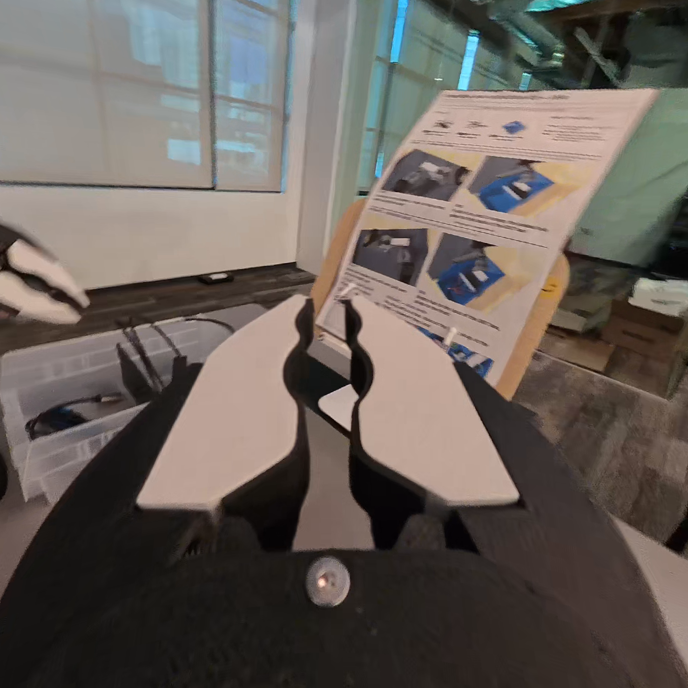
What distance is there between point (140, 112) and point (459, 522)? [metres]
3.27

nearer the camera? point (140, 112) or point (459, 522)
point (459, 522)

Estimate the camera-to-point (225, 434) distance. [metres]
0.08

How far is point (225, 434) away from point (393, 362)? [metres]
0.04

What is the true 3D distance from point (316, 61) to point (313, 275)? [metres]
1.88

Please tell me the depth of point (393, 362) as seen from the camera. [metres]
0.10

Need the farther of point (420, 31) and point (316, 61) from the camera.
point (420, 31)

